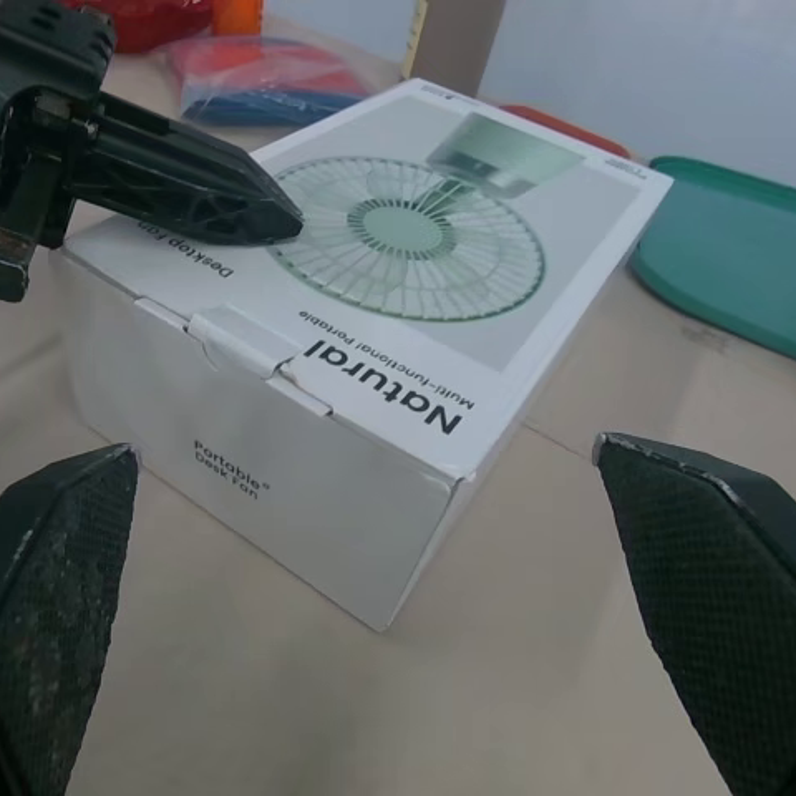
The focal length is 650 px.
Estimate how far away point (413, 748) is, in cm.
19.9
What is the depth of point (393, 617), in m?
0.228
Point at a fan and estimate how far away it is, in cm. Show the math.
Pixel: (415, 241)
Edges: (288, 170), (541, 249)
Size in the image = √((541 - 288)² + (249 - 170)²) = 265 px
Actual size ≈ 10.5 cm
Distance from the camera = focal length × actual size / size in the image = 650 × 10.5 / 265 = 25.8 cm
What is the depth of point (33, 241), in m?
0.170
